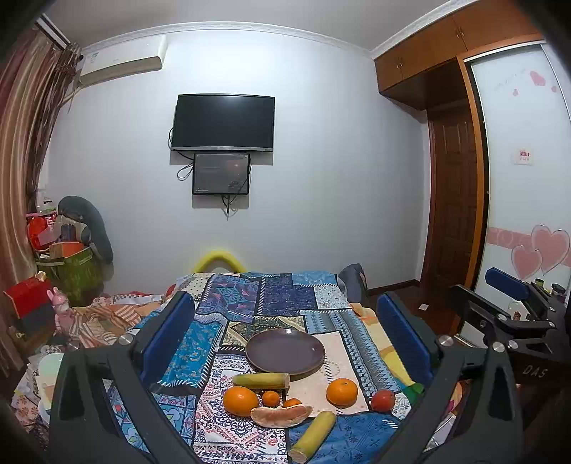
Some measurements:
> What's the range from the camera to the purple plate located at <286, 352>? Tell me briefly.
Roughly 49 centimeters from the viewpoint.
> Tell me the distance from the camera to the point at <359, 49>. Tell me briefly.
Maybe 154 centimeters.
> What's the spatial distance between the point at <423, 64> and the point at <332, 160>? Tell me briefly.
approx 117 centimeters
> please estimate depth for the peeled segment located at <281, 416>
Tell me briefly.
I'd estimate 27 centimeters.
> Depth of the point at <423, 64> from the viewer? Tell me briefly.
Roughly 108 centimeters.
> How far away from the viewer does the point at <150, 192> sit? Tell me briefly.
Its depth is about 134 centimeters.
